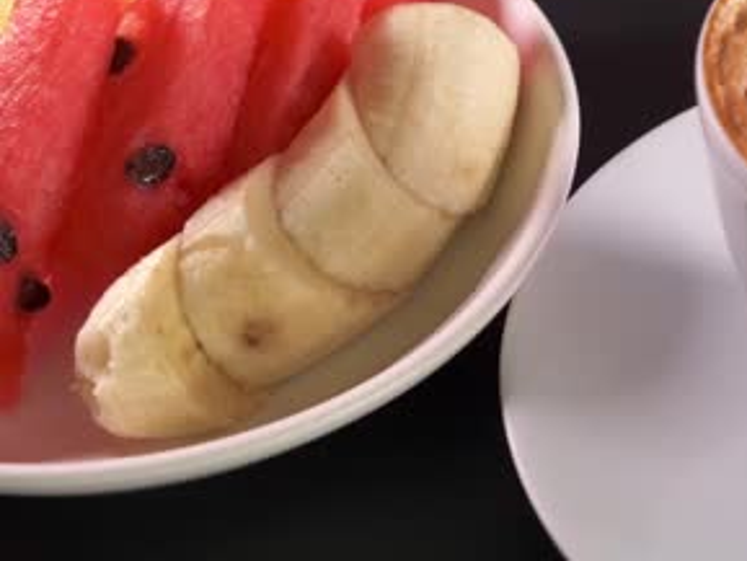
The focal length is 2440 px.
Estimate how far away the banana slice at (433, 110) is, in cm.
45.0
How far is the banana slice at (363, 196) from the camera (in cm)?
43.6
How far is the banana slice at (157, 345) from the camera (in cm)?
42.3
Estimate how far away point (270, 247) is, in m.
0.435
